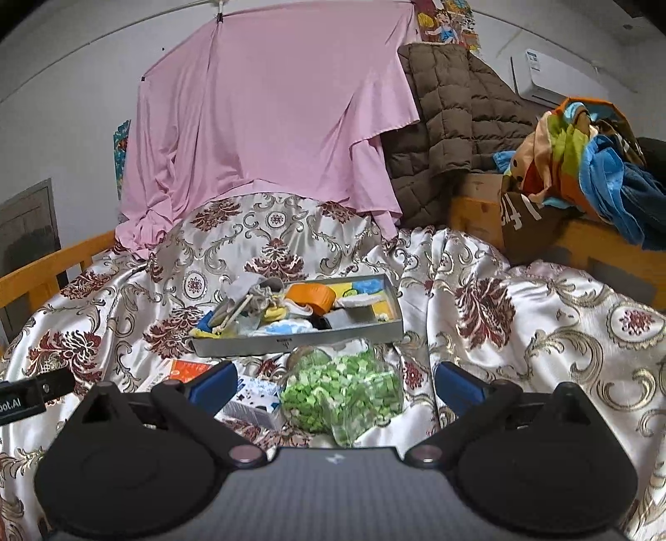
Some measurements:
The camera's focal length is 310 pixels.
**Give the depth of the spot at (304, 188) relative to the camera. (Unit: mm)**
1141 mm

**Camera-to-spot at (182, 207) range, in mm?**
1081 mm

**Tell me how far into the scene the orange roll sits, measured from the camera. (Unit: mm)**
503 mm

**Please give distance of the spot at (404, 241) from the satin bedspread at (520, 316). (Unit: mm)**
551 mm

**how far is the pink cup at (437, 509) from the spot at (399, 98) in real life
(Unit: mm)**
not in this picture

